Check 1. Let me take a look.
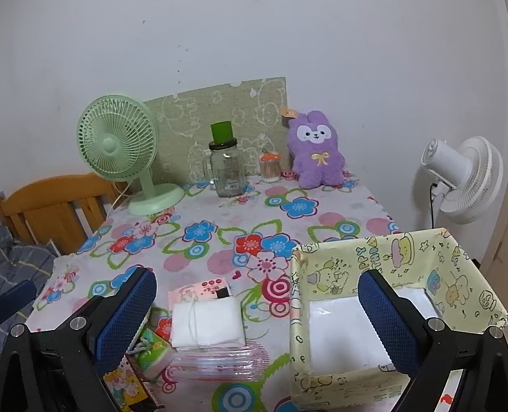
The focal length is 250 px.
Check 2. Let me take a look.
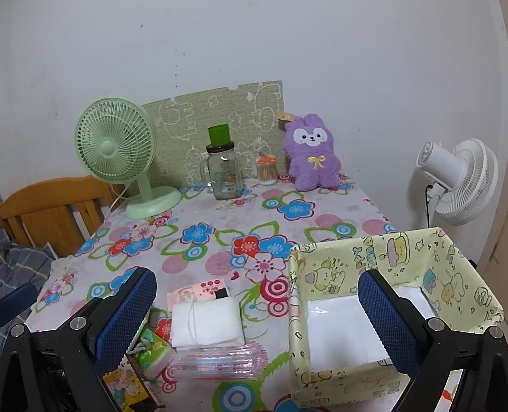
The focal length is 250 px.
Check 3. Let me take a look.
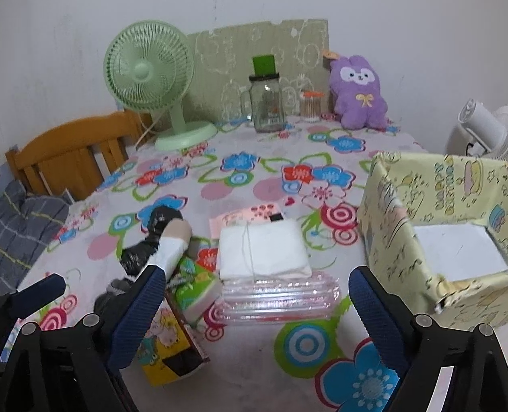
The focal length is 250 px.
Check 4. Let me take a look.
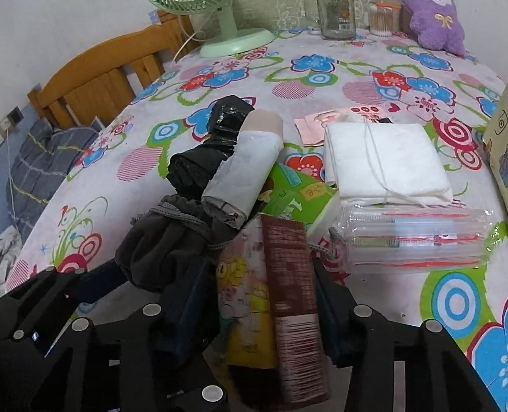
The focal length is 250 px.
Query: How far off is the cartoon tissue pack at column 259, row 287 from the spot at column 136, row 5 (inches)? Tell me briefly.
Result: About 31.7 inches, straight-line.
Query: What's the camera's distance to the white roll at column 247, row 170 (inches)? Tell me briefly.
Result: Looks like 5.5 inches.
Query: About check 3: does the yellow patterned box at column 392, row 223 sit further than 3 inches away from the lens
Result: Yep
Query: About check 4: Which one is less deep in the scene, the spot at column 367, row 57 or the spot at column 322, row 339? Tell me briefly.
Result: The spot at column 322, row 339 is nearer the lens.
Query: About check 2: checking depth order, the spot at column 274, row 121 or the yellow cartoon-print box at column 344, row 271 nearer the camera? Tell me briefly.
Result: Should be the yellow cartoon-print box at column 344, row 271.
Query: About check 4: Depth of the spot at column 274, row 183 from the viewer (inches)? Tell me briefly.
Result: Close to 5.9 inches.
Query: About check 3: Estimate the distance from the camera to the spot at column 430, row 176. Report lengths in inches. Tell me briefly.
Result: Looks like 7.9 inches.
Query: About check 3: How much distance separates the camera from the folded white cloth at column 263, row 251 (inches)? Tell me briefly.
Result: I'd estimate 9.4 inches.
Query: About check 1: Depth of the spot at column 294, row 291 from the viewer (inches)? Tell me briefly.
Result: 8.0 inches or so.
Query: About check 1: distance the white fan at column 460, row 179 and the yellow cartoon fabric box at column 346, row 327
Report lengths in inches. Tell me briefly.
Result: About 24.1 inches.
